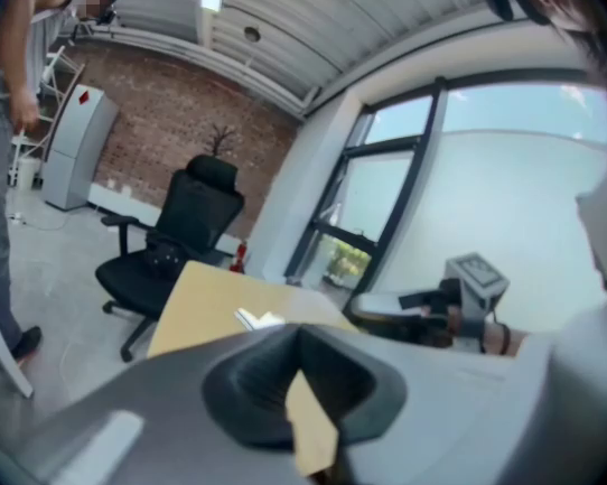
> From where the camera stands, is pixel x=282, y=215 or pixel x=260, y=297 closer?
pixel x=260, y=297
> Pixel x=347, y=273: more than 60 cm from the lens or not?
Yes.
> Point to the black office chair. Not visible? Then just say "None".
x=179, y=244
